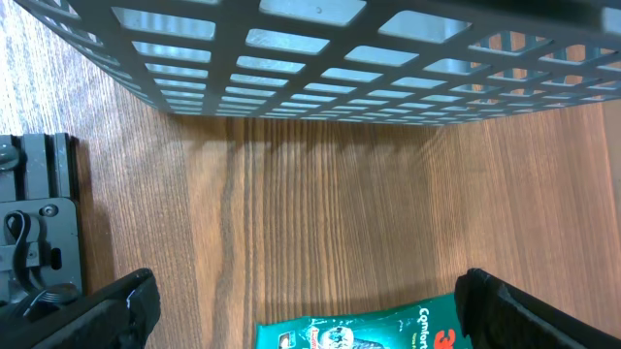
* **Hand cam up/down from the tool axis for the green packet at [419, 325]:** down
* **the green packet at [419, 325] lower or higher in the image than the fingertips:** lower
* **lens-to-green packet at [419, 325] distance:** 344 millimeters
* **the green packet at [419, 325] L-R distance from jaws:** 120 millimeters right
